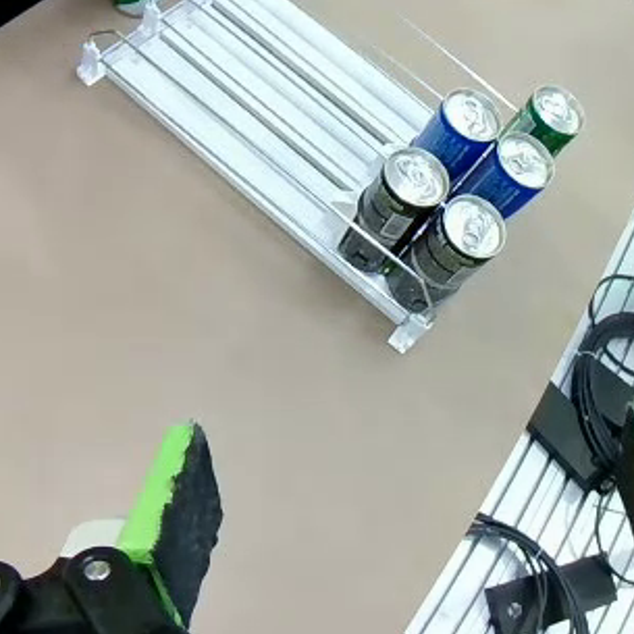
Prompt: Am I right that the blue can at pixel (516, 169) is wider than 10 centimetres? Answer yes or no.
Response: No.

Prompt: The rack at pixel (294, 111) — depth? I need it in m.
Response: 0.698 metres.

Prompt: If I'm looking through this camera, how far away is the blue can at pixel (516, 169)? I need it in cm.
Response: 57.1 centimetres.

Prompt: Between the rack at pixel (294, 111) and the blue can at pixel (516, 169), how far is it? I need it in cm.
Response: 23.0 centimetres.

